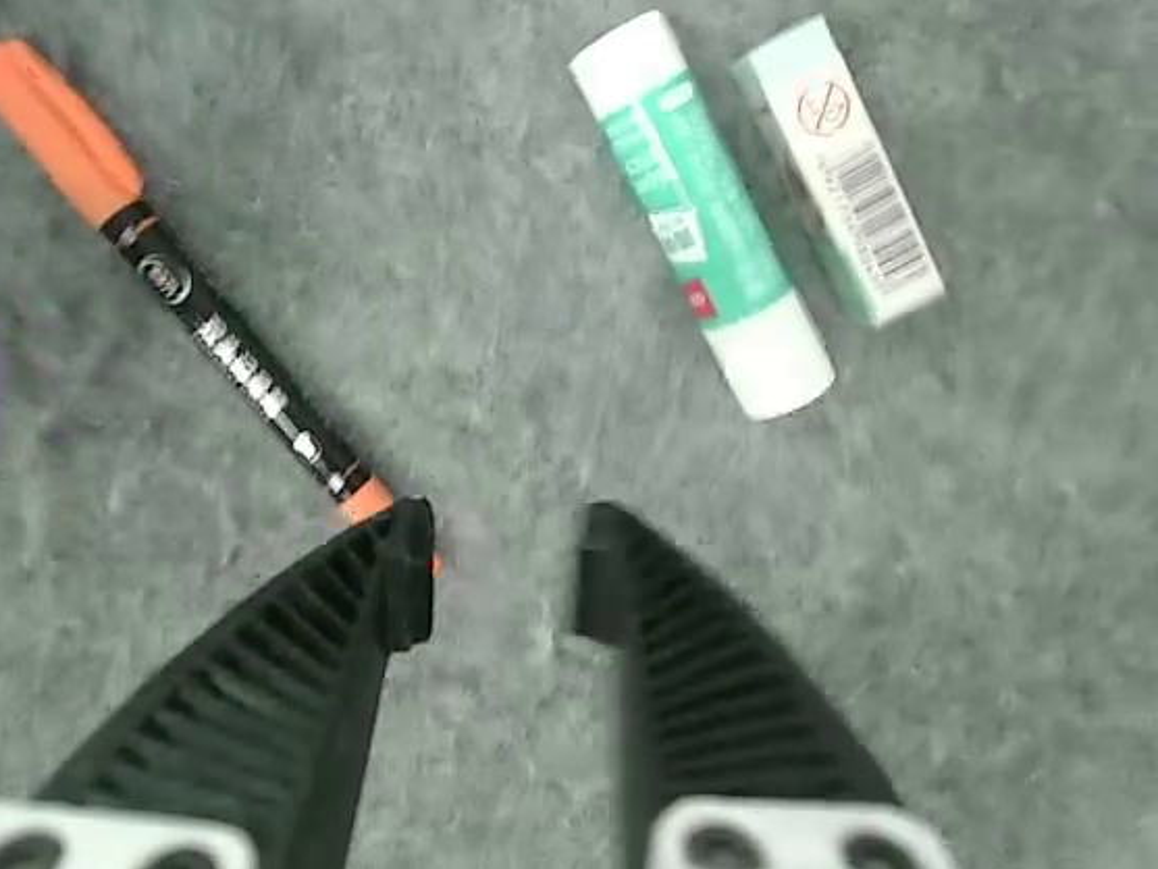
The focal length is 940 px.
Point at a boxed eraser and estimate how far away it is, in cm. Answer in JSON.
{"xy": [836, 169], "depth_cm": 18.1}
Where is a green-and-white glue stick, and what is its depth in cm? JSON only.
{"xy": [701, 215], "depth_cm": 18.2}
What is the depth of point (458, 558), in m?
0.212
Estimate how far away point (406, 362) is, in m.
0.204
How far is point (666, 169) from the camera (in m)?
0.181
